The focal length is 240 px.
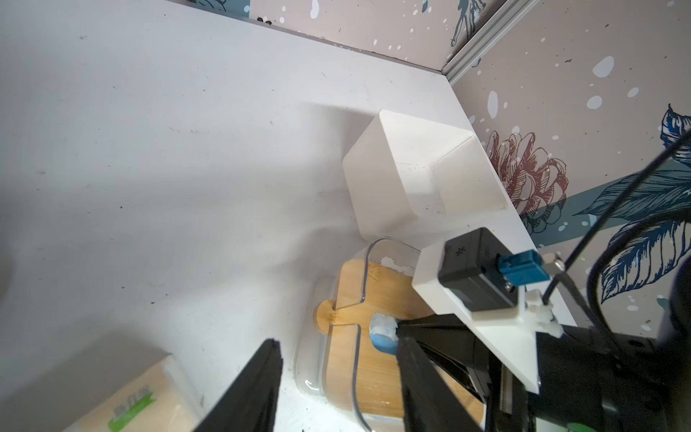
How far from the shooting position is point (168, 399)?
0.422 ft

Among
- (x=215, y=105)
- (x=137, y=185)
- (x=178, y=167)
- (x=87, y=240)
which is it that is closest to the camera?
(x=87, y=240)

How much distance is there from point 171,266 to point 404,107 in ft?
1.536

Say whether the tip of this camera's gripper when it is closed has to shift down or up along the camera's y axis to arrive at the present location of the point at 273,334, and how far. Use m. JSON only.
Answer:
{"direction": "down", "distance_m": 0.057}

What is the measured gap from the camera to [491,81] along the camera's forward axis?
0.651 metres

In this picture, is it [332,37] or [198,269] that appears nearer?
[198,269]

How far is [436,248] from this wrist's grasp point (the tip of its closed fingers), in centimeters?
8.4

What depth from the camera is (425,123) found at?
329 mm

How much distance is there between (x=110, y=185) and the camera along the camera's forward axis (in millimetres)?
207

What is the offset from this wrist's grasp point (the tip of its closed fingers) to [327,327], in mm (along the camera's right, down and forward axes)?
(-11, 33, 91)

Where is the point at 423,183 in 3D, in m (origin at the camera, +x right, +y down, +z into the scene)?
(0.147, -0.046, 0.434)

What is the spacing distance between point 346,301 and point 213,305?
0.380ft

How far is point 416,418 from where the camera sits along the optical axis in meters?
0.074

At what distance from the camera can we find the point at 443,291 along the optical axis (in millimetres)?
132

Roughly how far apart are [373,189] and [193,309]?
8.25 inches

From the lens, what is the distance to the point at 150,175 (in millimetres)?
225

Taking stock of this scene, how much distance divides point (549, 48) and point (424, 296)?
0.702 meters

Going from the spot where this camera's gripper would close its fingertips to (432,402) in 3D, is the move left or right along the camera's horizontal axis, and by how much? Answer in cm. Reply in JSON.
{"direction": "right", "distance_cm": 2.4}

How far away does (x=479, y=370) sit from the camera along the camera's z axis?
0.158 meters

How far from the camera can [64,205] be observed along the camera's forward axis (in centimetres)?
18.8

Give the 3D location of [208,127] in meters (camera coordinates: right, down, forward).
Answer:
(-0.148, -0.088, 0.271)

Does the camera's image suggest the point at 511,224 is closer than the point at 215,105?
No

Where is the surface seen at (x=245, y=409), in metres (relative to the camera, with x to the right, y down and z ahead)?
(-0.025, 0.049, 0.064)

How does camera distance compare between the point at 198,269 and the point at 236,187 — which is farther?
the point at 236,187

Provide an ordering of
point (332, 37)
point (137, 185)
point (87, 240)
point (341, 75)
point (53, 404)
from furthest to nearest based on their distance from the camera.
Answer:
1. point (332, 37)
2. point (341, 75)
3. point (137, 185)
4. point (87, 240)
5. point (53, 404)

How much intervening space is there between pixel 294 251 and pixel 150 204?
0.451 feet

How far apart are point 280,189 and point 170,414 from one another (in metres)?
0.202
